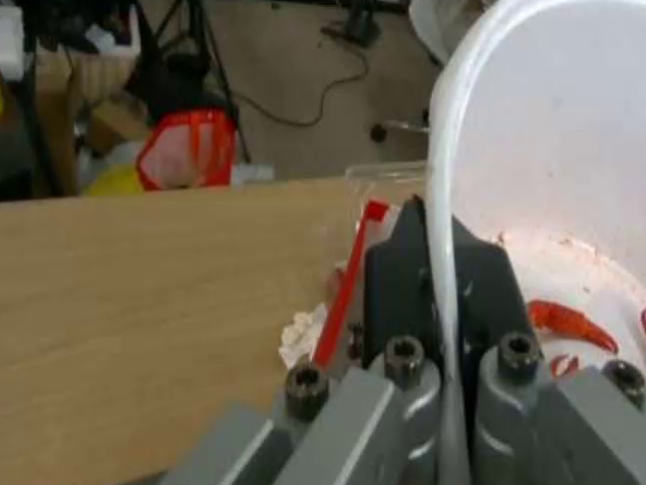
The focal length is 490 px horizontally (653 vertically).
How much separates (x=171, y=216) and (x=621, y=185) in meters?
0.475

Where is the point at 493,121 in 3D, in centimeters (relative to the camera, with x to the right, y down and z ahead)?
(6.8, -3.6, 18.7)

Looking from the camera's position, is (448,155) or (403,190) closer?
(448,155)

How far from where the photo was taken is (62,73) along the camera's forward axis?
1.434 metres

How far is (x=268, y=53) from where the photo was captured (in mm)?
2499

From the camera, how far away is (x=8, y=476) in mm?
383

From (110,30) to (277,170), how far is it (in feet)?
2.454

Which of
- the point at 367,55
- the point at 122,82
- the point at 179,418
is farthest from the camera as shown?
the point at 367,55

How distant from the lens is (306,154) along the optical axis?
2084 millimetres

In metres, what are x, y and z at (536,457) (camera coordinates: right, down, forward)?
(0.039, 0.030, 0.085)

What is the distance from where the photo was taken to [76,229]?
53.1 cm

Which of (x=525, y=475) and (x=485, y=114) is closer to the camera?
(x=525, y=475)

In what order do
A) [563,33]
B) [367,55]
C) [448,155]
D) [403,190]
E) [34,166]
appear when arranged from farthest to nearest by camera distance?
[367,55], [34,166], [403,190], [563,33], [448,155]

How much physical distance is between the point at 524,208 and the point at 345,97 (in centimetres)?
227.5

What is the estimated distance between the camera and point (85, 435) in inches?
16.17

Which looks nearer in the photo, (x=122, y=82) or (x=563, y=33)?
(x=563, y=33)

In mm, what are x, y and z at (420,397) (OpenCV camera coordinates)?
(19, 22, 92)

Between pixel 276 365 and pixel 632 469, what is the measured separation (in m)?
0.436

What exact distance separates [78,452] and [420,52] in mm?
2801

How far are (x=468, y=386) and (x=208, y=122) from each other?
1.488 m

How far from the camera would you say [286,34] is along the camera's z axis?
2.652 meters

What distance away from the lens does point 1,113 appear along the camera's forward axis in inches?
30.79

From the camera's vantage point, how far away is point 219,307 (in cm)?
51.2
